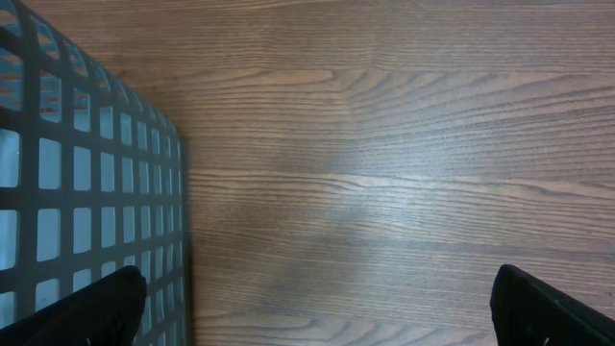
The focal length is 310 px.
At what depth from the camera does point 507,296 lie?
7.2 cm

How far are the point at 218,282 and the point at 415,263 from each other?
8.83 inches

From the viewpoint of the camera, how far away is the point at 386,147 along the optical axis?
13.98 inches

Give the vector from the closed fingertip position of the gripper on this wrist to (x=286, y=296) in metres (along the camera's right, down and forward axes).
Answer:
(-0.024, 0.105, 0.257)

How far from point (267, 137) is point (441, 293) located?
0.855 ft

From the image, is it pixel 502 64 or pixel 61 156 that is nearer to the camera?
pixel 61 156

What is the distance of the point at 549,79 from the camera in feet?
1.132

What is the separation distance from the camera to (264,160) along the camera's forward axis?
1.206 ft

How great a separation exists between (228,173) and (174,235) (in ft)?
0.318

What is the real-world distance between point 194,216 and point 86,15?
0.306m

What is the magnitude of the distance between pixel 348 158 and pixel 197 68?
0.711ft

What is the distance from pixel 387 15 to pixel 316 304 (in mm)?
345

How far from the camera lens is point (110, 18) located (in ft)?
1.326

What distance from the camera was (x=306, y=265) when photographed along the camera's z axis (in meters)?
0.353

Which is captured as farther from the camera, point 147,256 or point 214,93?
point 214,93

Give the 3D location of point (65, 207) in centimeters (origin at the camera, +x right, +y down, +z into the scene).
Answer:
(-13.5, 1.8, 17.1)

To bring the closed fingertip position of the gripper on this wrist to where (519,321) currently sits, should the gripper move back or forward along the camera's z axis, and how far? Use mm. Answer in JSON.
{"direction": "back", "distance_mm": 26}

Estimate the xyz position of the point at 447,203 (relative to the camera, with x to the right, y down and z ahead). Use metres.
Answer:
(0.153, 0.032, 0.344)

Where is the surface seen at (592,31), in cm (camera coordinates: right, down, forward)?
(31.6, -15.9, 34.5)

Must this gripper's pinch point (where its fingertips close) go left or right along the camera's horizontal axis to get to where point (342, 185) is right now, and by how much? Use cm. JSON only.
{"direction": "right", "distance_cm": 3.9}

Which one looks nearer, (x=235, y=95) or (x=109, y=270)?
(x=109, y=270)

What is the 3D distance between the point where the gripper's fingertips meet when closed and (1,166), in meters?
0.148

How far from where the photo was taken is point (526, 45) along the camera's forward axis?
0.351m

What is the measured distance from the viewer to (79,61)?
0.197 metres

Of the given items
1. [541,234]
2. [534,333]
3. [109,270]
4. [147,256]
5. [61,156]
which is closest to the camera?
[534,333]

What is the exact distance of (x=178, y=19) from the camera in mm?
395

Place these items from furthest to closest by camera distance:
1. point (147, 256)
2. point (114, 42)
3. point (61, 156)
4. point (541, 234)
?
1. point (114, 42)
2. point (541, 234)
3. point (147, 256)
4. point (61, 156)
